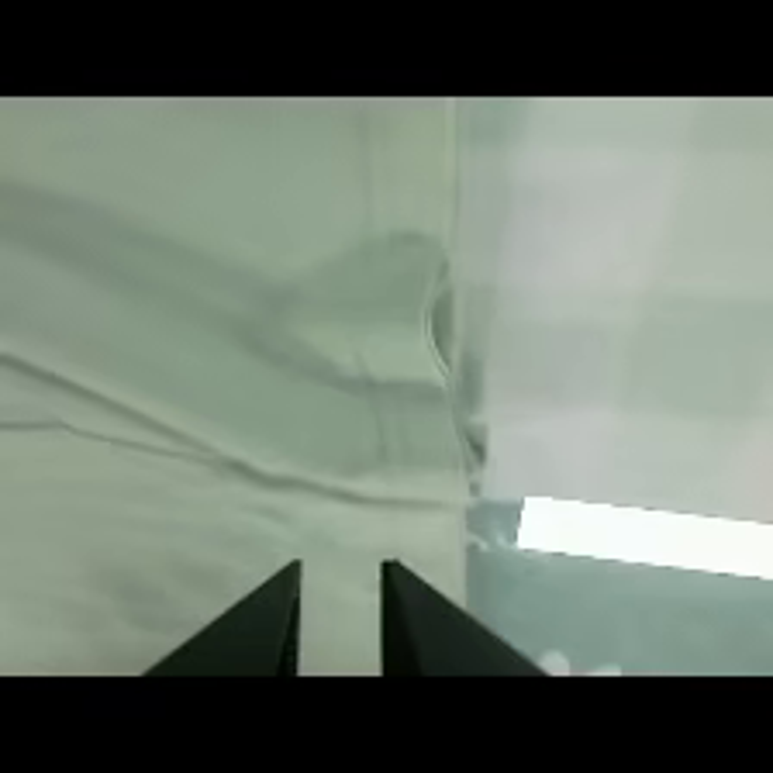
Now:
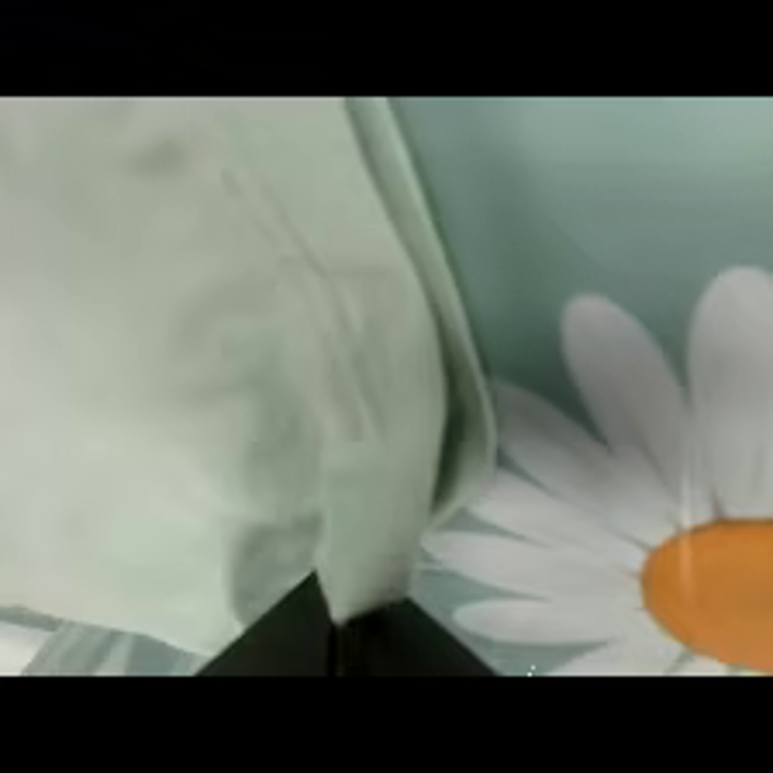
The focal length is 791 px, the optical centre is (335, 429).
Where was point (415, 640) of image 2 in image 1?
on the gripper
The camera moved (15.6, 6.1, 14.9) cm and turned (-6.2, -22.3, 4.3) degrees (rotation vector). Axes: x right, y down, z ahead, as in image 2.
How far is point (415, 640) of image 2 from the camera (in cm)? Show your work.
Match in image 1: it moves with the camera, so can't triangulate
Depth ≈ 14.3 cm
